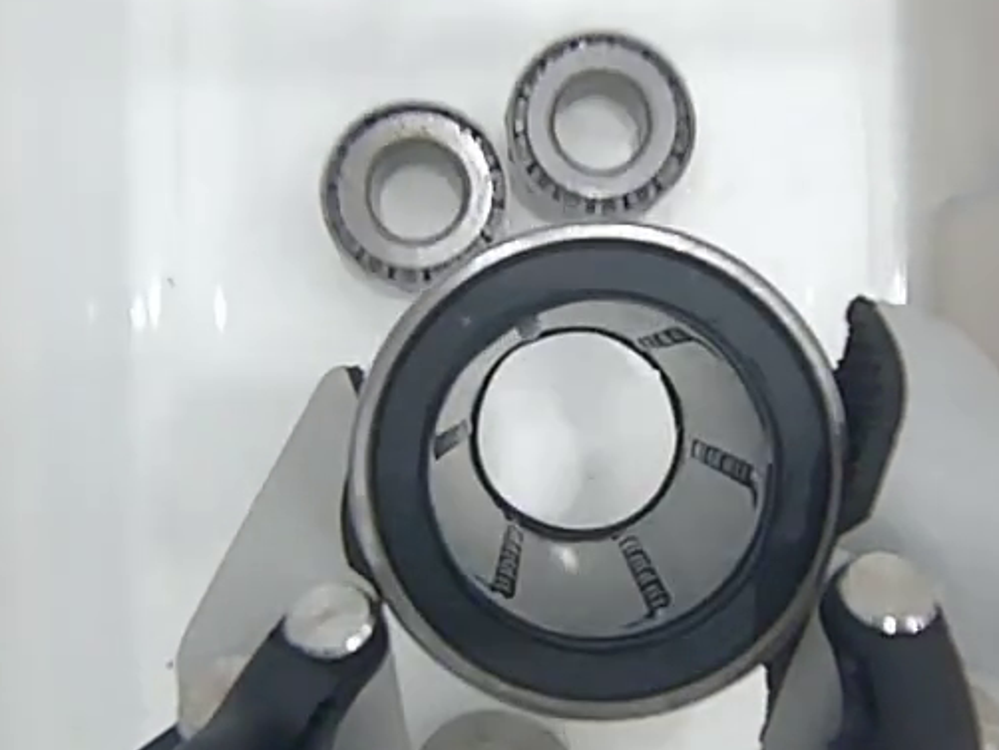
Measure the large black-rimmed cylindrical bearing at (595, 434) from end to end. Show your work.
Physical size ≈ 4.9 cm
Opposite edges: (595, 227), (595, 717)
Size in pixels = 717 - 227 = 490 px
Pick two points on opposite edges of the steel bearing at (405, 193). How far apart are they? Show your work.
Physical size ≈ 3.8 cm
Opposite edges: (333, 242), (488, 138)
Size in pixels = √((488 - 333)² + (242 - 138)²) = 187 px
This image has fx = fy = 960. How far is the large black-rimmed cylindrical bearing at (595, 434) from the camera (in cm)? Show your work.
Distance from the camera = focal length × physical size / size in pixels = 960 × 4.9 / 490 = 9.6 cm
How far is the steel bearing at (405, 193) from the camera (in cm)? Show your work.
Distance from the camera = focal length × physical size / size in pixels = 960 × 3.8 / 187 = 19.5 cm
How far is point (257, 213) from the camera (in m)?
0.206
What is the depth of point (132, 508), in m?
0.204
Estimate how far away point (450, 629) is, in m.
0.095
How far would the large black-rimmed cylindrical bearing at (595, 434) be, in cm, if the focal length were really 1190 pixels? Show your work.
Distance from the camera = focal length × physical size / size in pixels = 1190 × 4.9 / 490 = 11.9 cm
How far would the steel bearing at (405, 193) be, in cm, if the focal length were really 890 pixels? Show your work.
Distance from the camera = focal length × physical size / size in pixels = 890 × 3.8 / 187 = 18.1 cm
